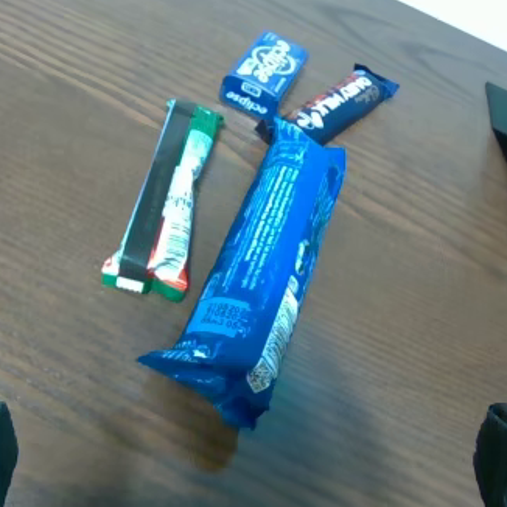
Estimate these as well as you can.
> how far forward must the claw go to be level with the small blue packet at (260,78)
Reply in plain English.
I'd say 28 cm.
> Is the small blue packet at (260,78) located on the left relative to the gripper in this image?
no
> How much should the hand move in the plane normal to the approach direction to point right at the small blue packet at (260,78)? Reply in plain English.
The gripper should go 1 cm to the right and 3 cm up.
